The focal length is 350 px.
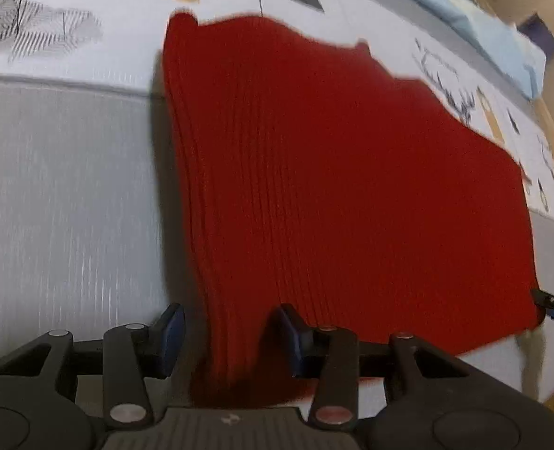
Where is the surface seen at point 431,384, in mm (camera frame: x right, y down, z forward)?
(37, 36, 69)

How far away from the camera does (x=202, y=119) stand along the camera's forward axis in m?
0.19

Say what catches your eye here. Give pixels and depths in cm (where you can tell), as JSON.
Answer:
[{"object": "red ribbed knit garment", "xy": [337, 177]}, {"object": "bed cover", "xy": [9, 196], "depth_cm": 15.7}]

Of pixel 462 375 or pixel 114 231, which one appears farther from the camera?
pixel 114 231

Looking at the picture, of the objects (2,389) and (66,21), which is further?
(66,21)

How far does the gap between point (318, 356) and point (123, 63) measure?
232mm

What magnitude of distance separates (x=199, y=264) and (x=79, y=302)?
0.246ft

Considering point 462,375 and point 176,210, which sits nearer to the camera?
point 462,375

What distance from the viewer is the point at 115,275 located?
17.9 cm

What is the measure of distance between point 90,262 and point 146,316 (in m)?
0.04

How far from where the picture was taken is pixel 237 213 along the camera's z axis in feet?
0.59

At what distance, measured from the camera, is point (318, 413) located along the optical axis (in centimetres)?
6.2

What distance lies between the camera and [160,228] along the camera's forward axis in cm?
20.1

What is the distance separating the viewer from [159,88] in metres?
0.23

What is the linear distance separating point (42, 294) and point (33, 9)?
224 mm

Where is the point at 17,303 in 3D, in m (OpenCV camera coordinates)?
(-0.137, 0.043, 0.145)

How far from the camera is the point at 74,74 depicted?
0.20 m

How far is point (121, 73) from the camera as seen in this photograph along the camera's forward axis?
0.705 ft
